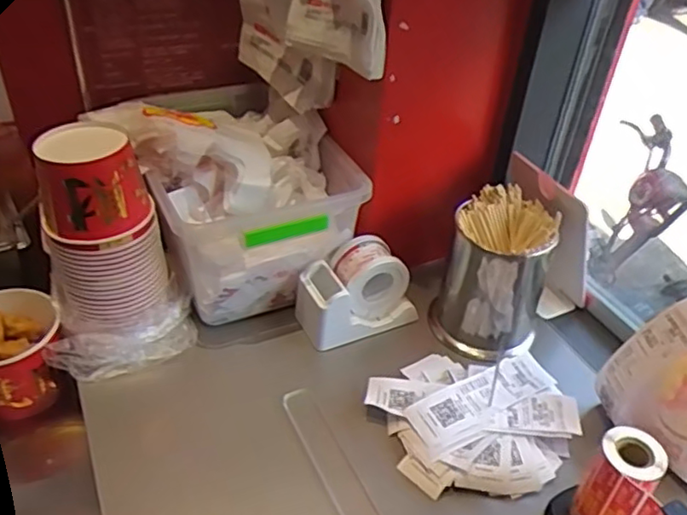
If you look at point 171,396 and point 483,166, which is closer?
point 171,396

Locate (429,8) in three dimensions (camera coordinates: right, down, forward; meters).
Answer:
(0.097, -0.283, 0.704)

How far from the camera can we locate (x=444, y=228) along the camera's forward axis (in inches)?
37.25

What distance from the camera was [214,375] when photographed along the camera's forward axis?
2.529ft

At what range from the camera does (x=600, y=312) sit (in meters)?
0.89

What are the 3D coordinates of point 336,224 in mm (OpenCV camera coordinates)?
(-10, -43, 812)

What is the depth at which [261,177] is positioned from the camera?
81.4 cm

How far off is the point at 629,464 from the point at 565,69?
19.60 inches

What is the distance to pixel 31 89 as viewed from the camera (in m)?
0.90

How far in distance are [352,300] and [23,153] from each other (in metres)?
0.53

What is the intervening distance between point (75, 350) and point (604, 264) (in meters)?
1.60

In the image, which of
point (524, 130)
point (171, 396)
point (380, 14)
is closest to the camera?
point (380, 14)

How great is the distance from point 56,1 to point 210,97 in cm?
24.9

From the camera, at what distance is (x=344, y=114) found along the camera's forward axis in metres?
0.86

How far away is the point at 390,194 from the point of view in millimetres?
890

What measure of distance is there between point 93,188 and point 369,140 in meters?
0.35

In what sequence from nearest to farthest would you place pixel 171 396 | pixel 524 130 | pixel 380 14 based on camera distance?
pixel 380 14 → pixel 171 396 → pixel 524 130

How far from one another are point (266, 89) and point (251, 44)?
0.07m

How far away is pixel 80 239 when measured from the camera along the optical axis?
68.4cm

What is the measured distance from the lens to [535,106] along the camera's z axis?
826 millimetres

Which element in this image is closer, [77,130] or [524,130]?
[77,130]

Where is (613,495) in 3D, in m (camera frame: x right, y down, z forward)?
(0.239, 0.211, 0.548)
